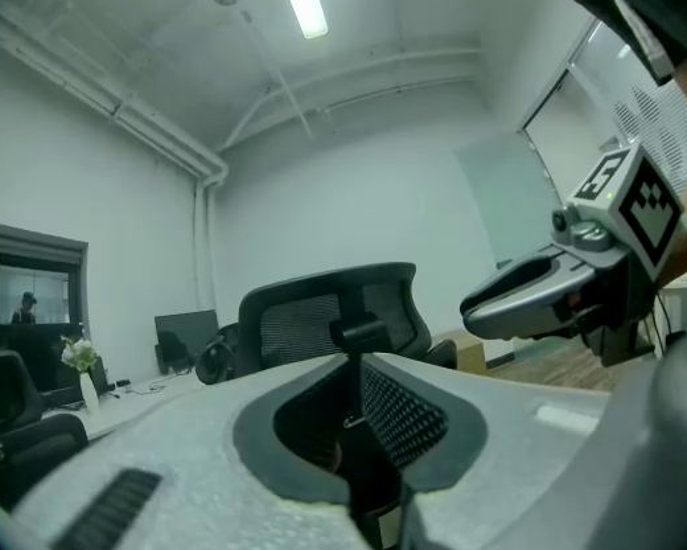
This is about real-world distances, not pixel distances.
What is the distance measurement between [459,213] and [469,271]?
601mm

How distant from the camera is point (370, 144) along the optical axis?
1.91 metres

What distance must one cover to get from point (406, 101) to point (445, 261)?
78.34 inches

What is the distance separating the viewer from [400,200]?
6.149 ft

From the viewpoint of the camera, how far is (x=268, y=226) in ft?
6.85

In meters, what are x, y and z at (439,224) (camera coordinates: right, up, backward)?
(0.954, 0.500, -1.816)

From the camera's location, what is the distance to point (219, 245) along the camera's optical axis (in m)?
2.19

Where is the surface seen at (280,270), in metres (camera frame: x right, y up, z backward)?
(-0.664, 0.045, -2.068)

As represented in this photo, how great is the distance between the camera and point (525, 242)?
1568 mm

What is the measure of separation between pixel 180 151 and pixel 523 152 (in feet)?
11.76

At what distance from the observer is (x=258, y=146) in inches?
83.84

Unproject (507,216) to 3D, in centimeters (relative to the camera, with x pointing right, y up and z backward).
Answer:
(168.7, 58.1, -162.1)

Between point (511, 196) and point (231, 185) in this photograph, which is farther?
point (231, 185)

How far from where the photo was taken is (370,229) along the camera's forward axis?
192.6cm

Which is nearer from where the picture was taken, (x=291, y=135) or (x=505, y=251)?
(x=505, y=251)

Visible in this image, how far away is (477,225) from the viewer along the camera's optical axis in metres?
1.74

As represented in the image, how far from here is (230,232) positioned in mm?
2166

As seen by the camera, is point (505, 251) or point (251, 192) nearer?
point (505, 251)

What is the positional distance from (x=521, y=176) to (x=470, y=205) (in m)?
0.72

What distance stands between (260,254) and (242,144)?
1.54 metres

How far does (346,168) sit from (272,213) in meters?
0.95
